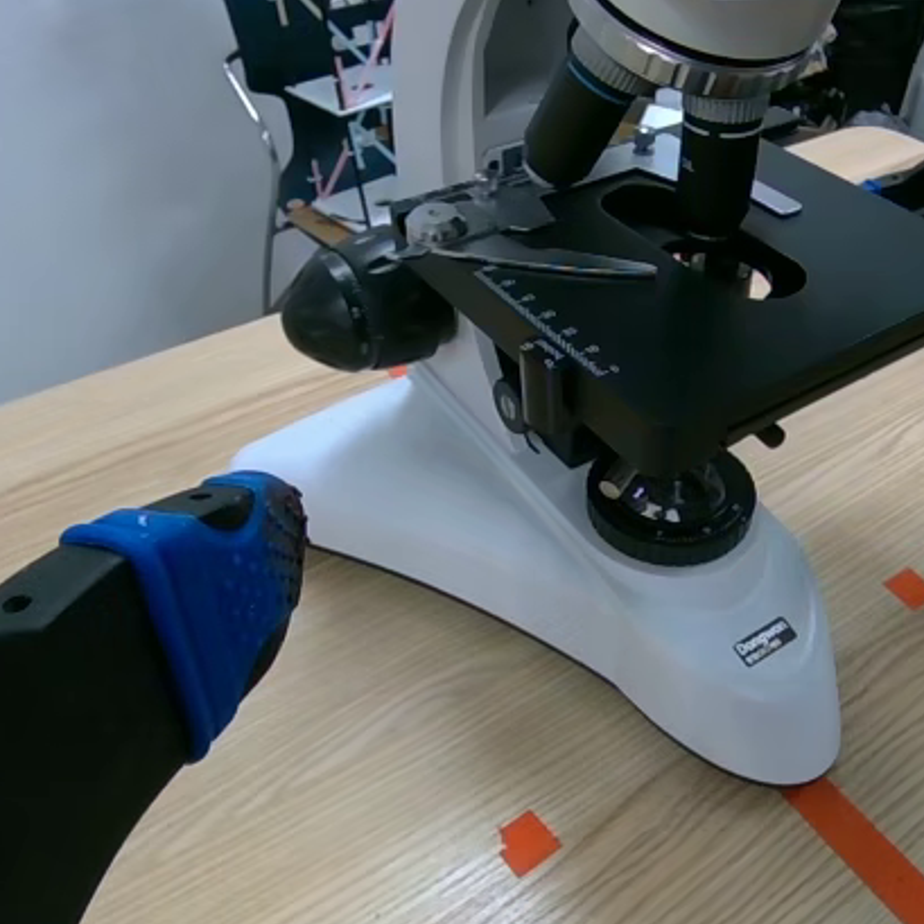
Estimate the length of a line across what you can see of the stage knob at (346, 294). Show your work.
Physical size ~ 5.0 cm
Edge pixels: (317, 256), (401, 365)
Size in the image = sqrt((401 - 317)**2 + (365 - 256)**2) = 138 px
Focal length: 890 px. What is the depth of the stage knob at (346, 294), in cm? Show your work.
Distance from the camera = focal length * physical size / size in the image = 890 * 5.0 / 138 = 32.2 cm
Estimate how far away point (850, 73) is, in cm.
207.7
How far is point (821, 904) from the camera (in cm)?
31.1
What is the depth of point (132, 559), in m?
0.084
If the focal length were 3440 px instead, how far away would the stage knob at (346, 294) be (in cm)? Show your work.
Distance from the camera = focal length * physical size / size in the image = 3440 * 5.0 / 138 = 124.6 cm
